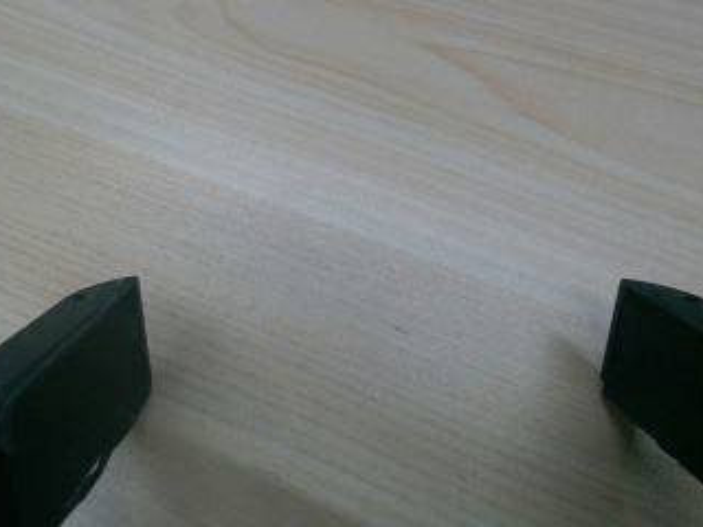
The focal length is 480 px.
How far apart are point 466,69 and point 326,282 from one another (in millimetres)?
79

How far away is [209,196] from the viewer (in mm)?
117

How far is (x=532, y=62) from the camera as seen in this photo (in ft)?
0.466

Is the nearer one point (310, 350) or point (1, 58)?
point (310, 350)

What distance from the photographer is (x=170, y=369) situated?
98 millimetres

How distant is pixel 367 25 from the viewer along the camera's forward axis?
0.483 ft

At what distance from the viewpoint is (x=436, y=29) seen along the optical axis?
14.7 centimetres

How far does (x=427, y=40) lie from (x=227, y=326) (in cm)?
10.4

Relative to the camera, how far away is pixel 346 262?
11.0cm

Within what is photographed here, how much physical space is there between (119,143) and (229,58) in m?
0.042

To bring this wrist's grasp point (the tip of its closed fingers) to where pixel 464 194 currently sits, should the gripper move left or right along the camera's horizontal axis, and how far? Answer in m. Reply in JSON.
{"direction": "right", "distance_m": 0.024}

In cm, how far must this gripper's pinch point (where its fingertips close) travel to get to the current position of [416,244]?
1.5

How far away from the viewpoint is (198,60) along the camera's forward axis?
13.8cm

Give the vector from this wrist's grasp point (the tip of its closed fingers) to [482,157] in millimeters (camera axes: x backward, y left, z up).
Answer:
(-13, -29, 34)

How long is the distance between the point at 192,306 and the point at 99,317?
36 millimetres

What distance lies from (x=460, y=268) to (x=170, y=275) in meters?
0.066

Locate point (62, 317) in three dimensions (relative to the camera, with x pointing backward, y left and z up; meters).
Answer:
(-0.066, 0.041, -0.008)

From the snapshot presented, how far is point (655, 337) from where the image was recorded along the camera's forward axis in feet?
0.249

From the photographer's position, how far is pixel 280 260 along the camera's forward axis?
0.361ft

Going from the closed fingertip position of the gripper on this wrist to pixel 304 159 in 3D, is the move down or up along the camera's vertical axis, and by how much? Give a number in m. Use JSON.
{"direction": "up", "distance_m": 0.033}

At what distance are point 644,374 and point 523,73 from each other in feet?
0.313

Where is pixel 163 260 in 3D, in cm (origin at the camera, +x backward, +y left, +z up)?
(-10.9, 4.4, 0.1)

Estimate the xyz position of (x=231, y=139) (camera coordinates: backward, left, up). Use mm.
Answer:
(-125, 32, 33)

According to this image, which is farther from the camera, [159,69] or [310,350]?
[159,69]

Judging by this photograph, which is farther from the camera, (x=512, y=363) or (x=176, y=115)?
(x=176, y=115)
